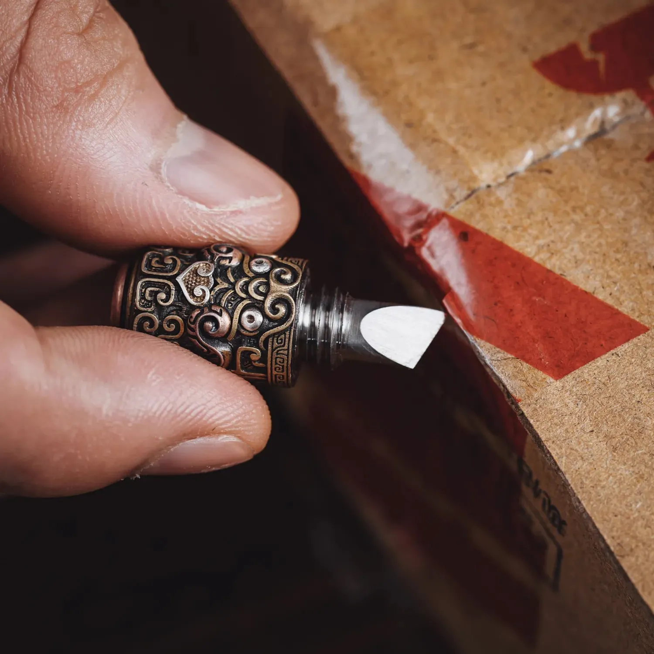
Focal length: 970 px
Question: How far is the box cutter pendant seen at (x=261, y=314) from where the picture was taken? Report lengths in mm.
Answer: about 115 millimetres

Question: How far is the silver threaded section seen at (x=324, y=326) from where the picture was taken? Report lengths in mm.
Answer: about 117 millimetres

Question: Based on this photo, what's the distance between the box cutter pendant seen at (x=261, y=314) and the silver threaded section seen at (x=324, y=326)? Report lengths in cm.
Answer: about 0.8 centimetres

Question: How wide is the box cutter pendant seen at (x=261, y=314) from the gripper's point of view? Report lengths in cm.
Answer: about 1.5 centimetres

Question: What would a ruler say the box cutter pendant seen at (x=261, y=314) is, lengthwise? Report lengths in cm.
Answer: about 3.8 centimetres

